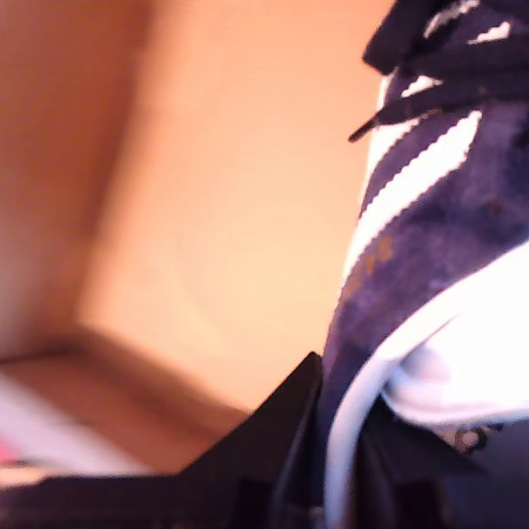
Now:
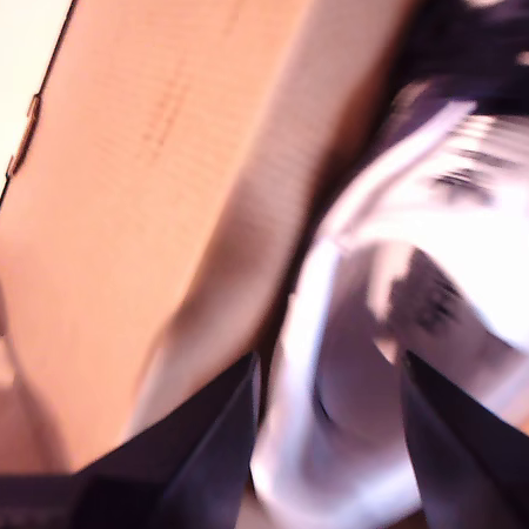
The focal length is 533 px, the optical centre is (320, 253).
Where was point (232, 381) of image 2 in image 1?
on the gripper
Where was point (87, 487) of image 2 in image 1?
on the gripper
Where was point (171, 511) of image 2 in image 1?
on the gripper
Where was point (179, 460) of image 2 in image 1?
on the gripper
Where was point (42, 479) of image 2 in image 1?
on the gripper
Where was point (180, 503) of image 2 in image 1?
on the gripper
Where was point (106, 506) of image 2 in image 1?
on the gripper
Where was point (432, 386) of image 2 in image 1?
on the gripper
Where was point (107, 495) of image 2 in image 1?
on the gripper
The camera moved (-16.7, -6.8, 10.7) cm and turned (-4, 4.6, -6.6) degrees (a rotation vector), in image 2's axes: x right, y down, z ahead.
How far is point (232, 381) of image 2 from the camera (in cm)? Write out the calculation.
Match in image 1: it moves with the camera, so can't triangulate
Depth by eye ≈ 11.2 cm
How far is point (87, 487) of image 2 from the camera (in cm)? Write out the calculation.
Match in image 1: it moves with the camera, so can't triangulate
Depth by eye ≈ 5.6 cm
